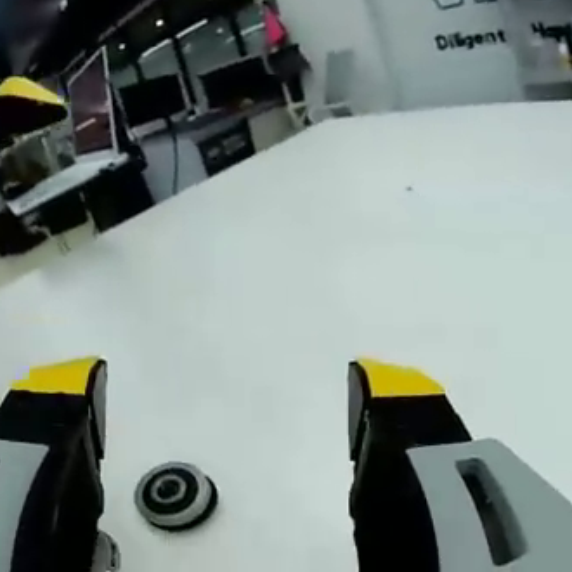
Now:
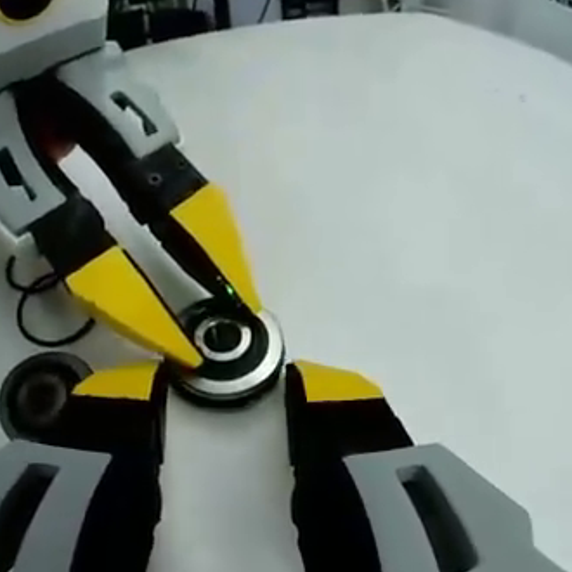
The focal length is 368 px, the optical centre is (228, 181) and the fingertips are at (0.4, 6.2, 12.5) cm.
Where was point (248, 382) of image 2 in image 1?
[191, 512]
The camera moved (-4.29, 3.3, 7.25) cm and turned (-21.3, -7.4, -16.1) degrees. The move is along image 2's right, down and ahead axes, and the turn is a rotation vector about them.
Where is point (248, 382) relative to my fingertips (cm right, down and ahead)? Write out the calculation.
Same point in image 1: (191, 512)
Lens distortion: too large to triangulate
Depth by eye ≈ 10.4 cm
Right of the camera ≈ 0.6 cm
Down from the camera ≈ 6.3 cm
Offset = (right, down, depth) − fingertips = (0.6, 6.3, 10.4) − (0.4, 6.2, 12.5) = (0.2, 0.1, -2.1) cm
Between the fingers? yes
